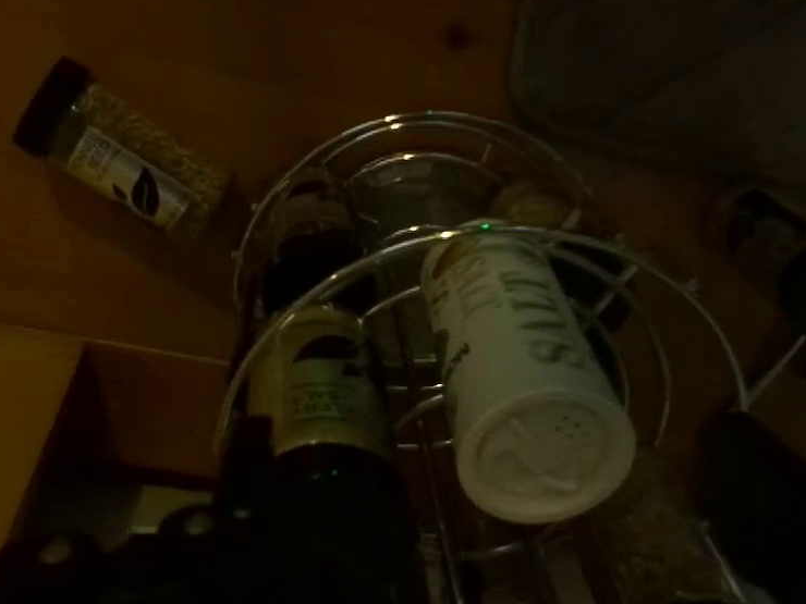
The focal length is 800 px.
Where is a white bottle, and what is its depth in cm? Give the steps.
Pixel: (522, 368)
Edges: (446, 404), (589, 341)
Span in pixels = √((589 − 446)² + (404 − 341)²) = 156 px
Physical span ≈ 3.8 cm
Depth = focal length × physical span ÷ span in pixels = 800 × 3.8 ÷ 156 = 19.5 cm
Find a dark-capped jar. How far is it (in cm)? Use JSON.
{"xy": [327, 399], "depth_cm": 21.0}
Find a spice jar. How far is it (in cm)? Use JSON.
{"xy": [131, 160], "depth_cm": 34.3}
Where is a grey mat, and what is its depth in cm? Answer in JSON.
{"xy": [742, 62], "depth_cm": 36.5}
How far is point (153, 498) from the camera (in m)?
0.471
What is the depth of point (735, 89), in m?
0.371
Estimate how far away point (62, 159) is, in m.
0.344
